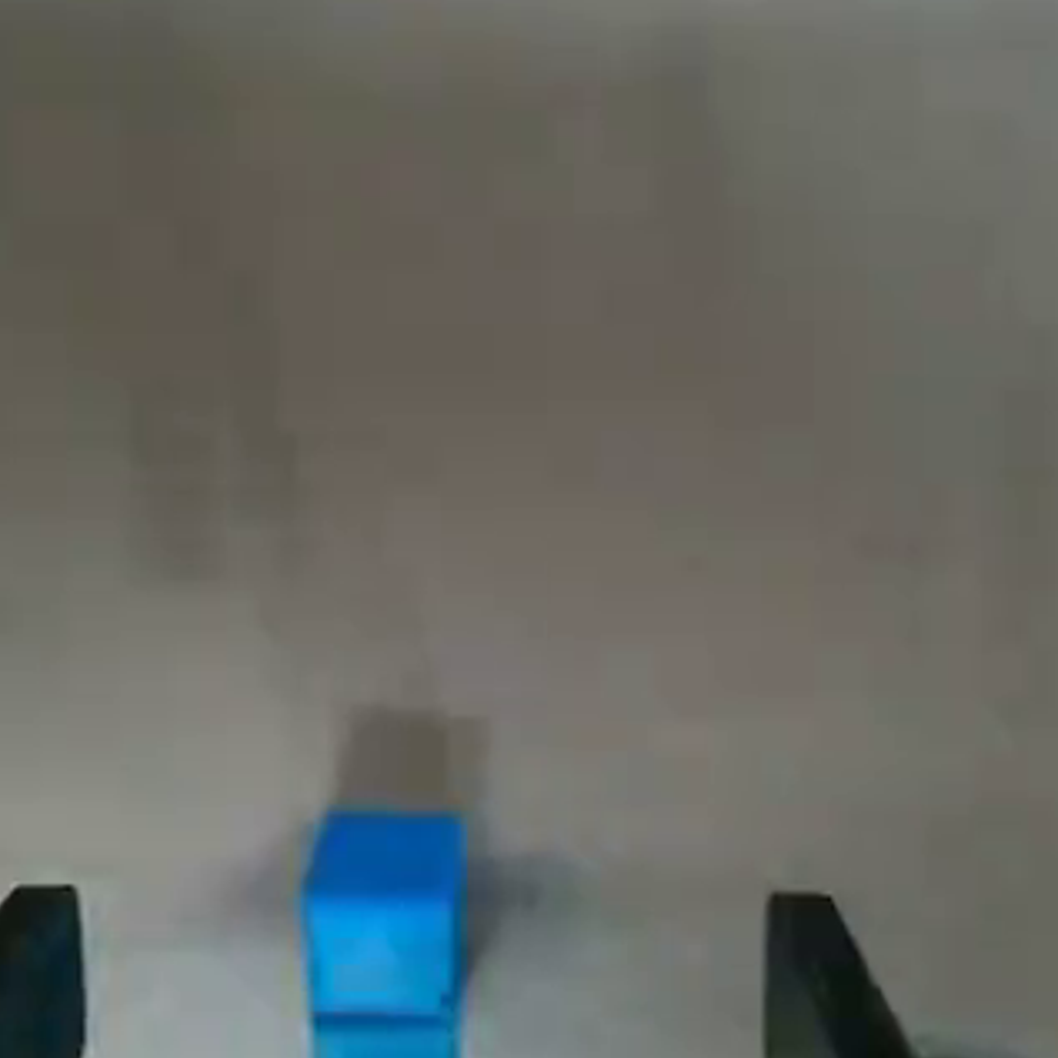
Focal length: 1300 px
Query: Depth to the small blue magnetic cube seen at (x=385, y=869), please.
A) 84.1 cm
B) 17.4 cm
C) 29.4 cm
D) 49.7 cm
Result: B)
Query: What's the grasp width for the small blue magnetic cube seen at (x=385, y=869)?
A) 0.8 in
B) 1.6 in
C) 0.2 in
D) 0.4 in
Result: A)
